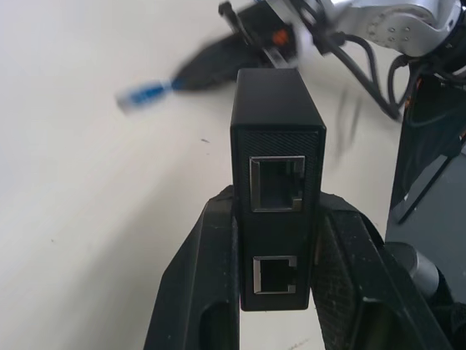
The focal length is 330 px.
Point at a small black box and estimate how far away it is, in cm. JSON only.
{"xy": [276, 178], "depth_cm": 7.4}
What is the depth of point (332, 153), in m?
0.302
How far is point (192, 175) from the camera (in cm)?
22.5
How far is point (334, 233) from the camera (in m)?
0.070
